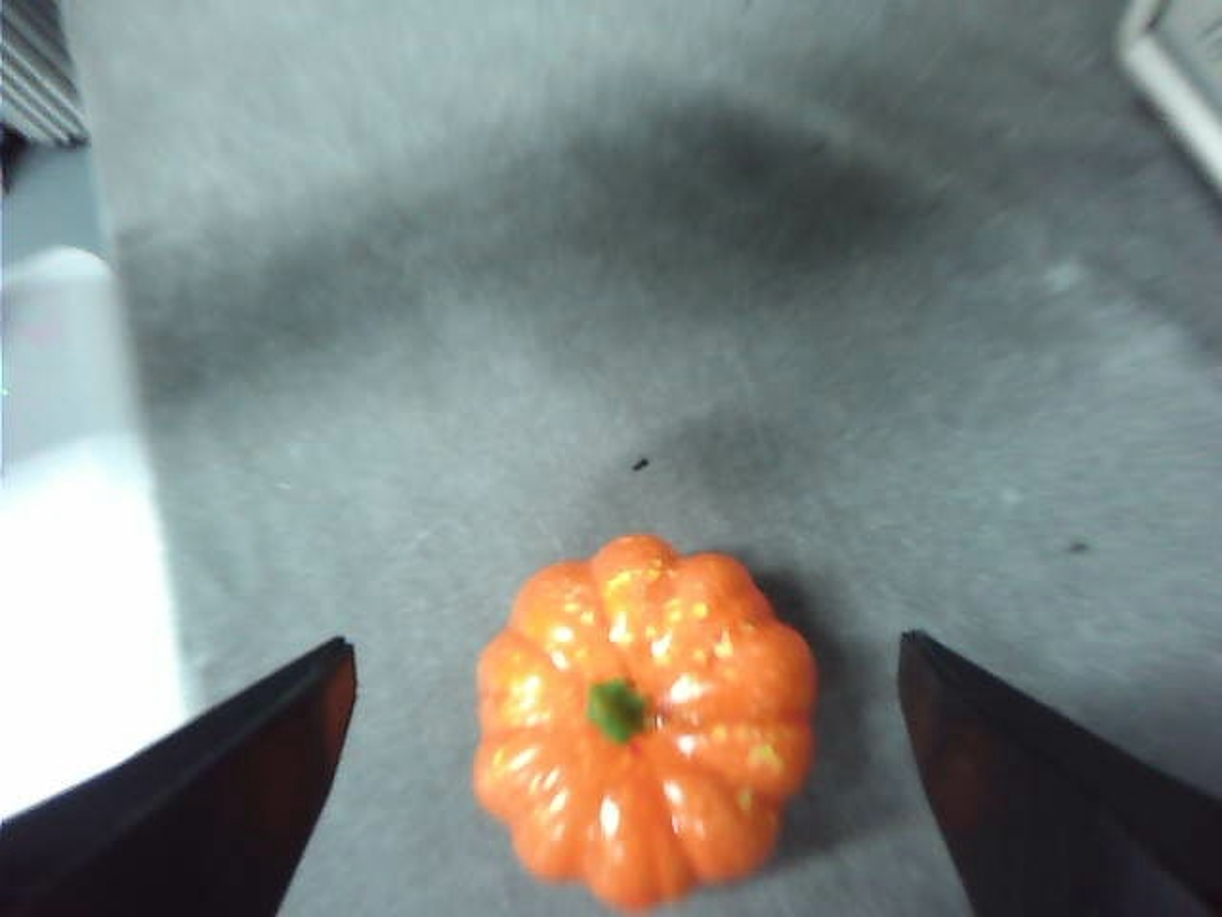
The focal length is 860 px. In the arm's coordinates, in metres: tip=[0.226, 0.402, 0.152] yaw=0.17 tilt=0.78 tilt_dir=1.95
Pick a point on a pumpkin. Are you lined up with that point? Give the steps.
Pumpkin: pixel (646, 715)
Going straight down, the gripper lands at: (691, 711)
Error right in the image ≈ -0.009 m
Error up in the image ≈ 0.000 m
Image right, in the arm's axes = (cos(yaw), sin(yaw)) = (cos(0.17), sin(0.17)) = (0.986, 0.169)
Image up, in the arm's axes = (-sin(yaw), cos(yaw)) = (-0.169, 0.986)
Move = error right · image right + error up · image up = -0.009 · (0.986, 0.169) + 0.000 · (-0.169, 0.986) = (-0.009, -0.002) m
Goal = tip + move = (0.226, 0.402) + (-0.009, -0.002) = (0.217, 0.400) m
Length of the move = √((-0.009)² + (-0.002)²) = 0.009 m
Lined up (within 0.02 m)? 0.009 < 0.02, so yes
